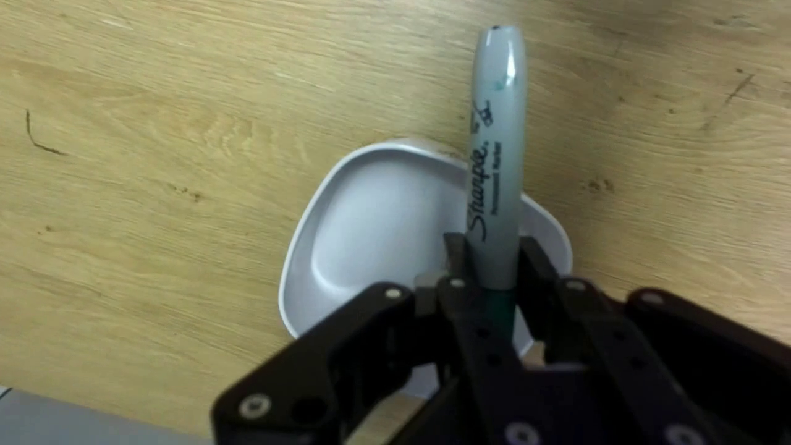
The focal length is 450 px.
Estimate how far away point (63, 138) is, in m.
0.345
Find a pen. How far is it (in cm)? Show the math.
Position in the image: (498, 112)
Opposite edges: (468, 180), (521, 182)
Apparent size = sqrt((521 - 468)^2 + (182 - 180)^2) = 53 px
Physical size: about 1.8 cm
Depth = focal length * physical size / apparent size = 450 * 1.8 / 53 = 15.3 cm
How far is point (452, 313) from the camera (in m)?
0.107
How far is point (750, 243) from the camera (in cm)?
35.2
